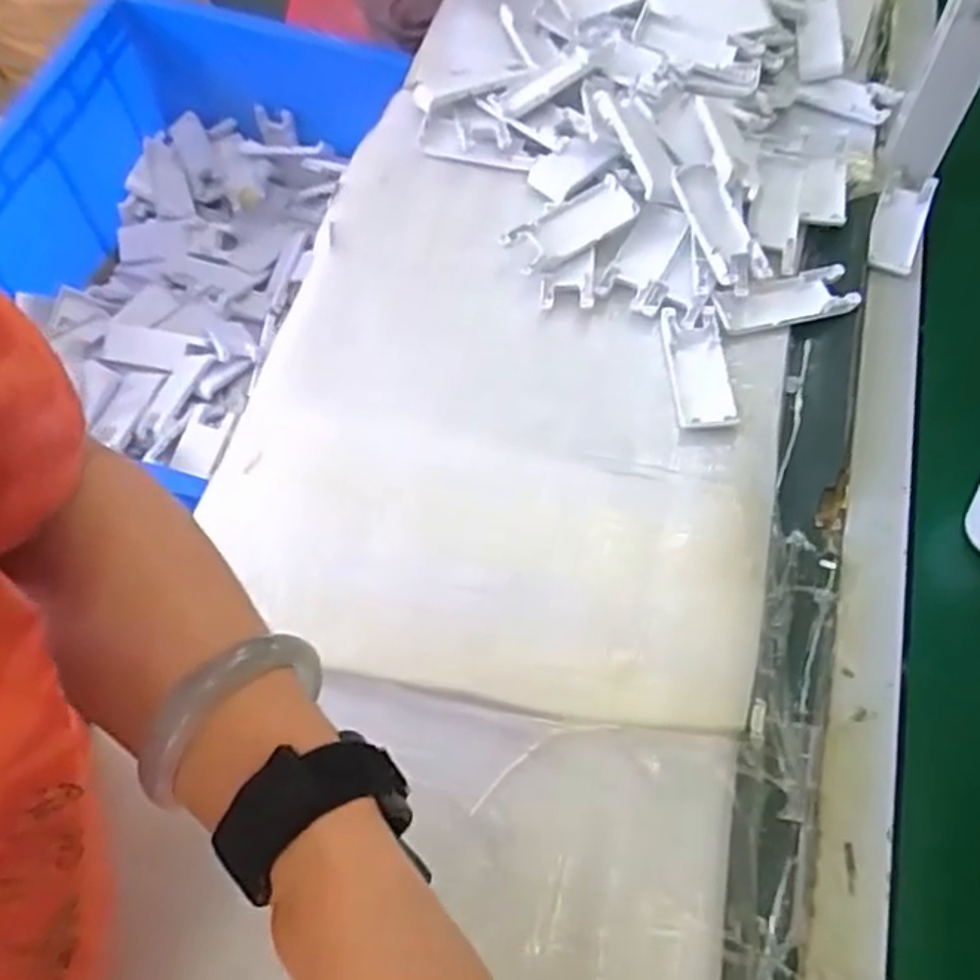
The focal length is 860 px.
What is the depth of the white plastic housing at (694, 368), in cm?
61.5
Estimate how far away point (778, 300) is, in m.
0.64
